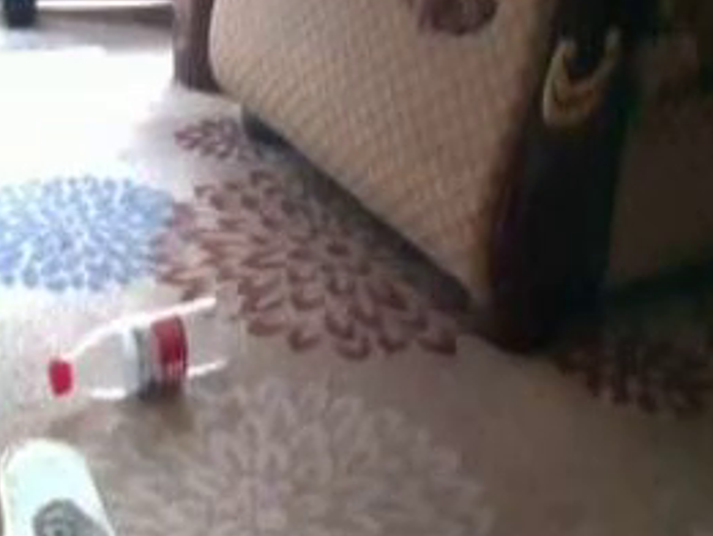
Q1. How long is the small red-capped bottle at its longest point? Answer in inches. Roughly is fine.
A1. 8 in

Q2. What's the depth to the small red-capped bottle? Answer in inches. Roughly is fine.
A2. 38 in

